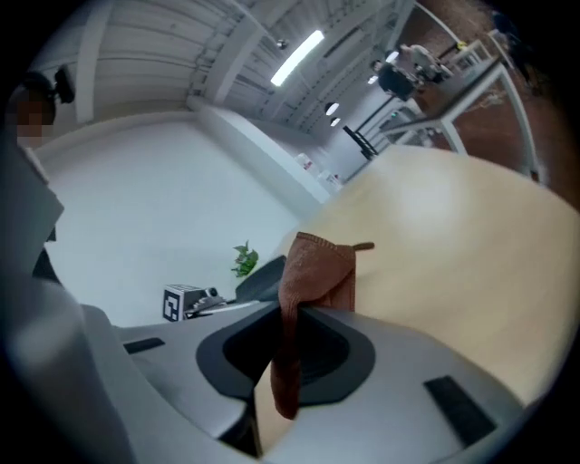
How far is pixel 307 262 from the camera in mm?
103

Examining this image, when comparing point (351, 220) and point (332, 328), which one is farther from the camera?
point (351, 220)

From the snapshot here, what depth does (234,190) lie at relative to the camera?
1112mm

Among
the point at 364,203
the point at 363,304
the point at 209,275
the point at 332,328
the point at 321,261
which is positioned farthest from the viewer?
the point at 209,275

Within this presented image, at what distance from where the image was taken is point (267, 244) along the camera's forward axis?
40.94 inches

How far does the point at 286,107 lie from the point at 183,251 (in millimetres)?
4766

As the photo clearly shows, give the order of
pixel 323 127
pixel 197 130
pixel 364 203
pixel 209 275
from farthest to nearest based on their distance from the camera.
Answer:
pixel 323 127 > pixel 197 130 > pixel 209 275 > pixel 364 203

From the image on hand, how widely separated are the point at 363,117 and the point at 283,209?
555.2 centimetres

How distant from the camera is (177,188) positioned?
773 millimetres

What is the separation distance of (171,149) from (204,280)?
1176 millimetres

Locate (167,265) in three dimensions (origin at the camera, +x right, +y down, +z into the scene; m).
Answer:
(-0.617, 0.176, 0.543)

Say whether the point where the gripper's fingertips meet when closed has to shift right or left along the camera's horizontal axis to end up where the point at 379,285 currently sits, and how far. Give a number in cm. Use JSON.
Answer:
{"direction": "right", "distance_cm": 15.0}

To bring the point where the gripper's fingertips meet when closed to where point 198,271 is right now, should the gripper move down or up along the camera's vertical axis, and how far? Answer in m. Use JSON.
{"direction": "down", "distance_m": 0.162}

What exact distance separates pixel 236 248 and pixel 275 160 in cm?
107.3

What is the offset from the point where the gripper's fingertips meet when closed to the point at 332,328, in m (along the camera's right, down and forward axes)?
(0.030, 0.000, -0.044)

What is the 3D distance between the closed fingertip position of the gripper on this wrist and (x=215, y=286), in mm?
713

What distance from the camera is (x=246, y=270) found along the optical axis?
0.674m

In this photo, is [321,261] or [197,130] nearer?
[321,261]

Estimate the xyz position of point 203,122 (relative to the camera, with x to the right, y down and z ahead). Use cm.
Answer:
(-107.6, -137.0, 127.2)

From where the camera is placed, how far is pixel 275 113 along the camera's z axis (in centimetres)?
284.3

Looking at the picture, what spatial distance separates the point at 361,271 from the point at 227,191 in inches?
44.26

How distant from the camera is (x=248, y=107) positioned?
7.683 ft

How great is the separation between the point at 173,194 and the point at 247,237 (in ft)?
1.984

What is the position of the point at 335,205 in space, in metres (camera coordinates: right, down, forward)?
(0.238, -0.133, 0.662)

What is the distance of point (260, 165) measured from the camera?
1.406m

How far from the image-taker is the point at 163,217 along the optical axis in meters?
0.635

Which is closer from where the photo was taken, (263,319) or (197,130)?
(263,319)
